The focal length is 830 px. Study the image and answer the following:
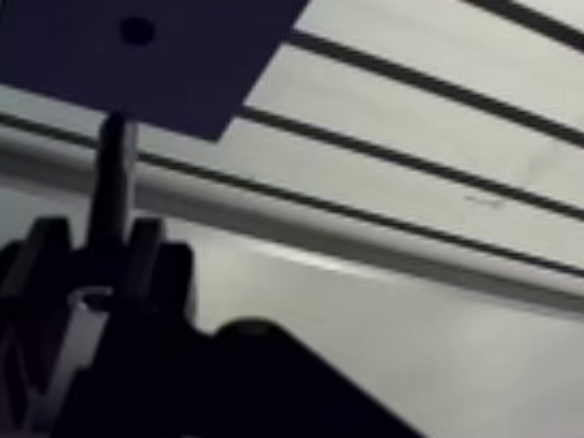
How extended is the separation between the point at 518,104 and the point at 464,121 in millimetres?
25

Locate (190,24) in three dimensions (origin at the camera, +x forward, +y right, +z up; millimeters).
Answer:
(208, -26, 50)

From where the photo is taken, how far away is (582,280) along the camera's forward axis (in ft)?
1.58

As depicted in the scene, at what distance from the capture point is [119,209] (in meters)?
0.18

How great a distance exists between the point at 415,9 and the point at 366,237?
0.541ft

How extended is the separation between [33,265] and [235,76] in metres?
0.09

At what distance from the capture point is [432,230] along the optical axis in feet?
1.44

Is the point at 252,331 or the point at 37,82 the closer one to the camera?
the point at 252,331

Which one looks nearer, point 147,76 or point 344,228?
point 147,76

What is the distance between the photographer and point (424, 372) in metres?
0.57

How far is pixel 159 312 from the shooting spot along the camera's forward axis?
5.31 inches

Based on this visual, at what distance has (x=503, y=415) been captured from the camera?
0.65 metres

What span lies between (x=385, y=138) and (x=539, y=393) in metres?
0.34

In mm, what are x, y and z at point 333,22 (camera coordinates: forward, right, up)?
(301, 16, 73)

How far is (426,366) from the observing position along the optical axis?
559 millimetres

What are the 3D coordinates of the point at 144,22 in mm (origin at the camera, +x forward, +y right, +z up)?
(207, -38, 51)

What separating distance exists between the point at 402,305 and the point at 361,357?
0.08 metres

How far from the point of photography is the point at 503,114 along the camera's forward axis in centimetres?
35.0

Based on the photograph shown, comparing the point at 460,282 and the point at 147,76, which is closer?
the point at 147,76

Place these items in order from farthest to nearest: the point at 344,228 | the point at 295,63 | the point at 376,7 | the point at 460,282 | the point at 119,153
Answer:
1. the point at 460,282
2. the point at 344,228
3. the point at 295,63
4. the point at 376,7
5. the point at 119,153

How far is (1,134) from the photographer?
361mm

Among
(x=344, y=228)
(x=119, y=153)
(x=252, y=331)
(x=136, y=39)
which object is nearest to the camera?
(x=252, y=331)

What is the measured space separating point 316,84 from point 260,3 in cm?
13.3
